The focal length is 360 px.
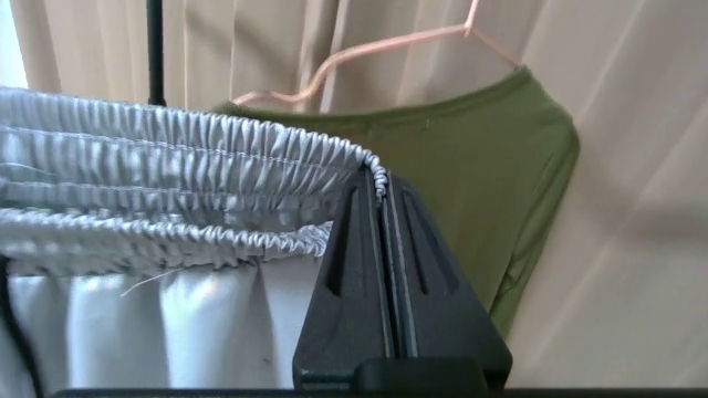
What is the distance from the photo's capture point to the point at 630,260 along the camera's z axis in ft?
1.50

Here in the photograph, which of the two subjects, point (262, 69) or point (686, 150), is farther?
point (262, 69)

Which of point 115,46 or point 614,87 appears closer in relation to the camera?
point 614,87

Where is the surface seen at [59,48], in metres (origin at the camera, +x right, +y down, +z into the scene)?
(-0.642, -0.331, 0.777)

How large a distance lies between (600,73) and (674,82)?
6.8cm

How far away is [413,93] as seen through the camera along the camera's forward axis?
0.49 m

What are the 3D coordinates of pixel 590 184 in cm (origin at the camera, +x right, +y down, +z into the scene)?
(29.9, -1.8, 44.4)

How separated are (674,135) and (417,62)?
11.85 inches

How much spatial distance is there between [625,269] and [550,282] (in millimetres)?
94

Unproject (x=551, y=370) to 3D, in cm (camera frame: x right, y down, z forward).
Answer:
(32.8, 28.3, 58.0)

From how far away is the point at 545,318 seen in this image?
0.55m

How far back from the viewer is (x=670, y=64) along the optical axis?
36.7cm

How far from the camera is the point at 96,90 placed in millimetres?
785

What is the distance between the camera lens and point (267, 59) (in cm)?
55.9

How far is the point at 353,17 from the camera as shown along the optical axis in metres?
0.48

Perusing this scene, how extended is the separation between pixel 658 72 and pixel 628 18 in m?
0.07

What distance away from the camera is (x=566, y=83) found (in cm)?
41.4

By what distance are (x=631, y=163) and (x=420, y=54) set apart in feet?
0.93

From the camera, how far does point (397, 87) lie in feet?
1.64

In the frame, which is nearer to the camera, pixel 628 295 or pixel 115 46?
pixel 628 295

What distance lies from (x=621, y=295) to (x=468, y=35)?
403mm
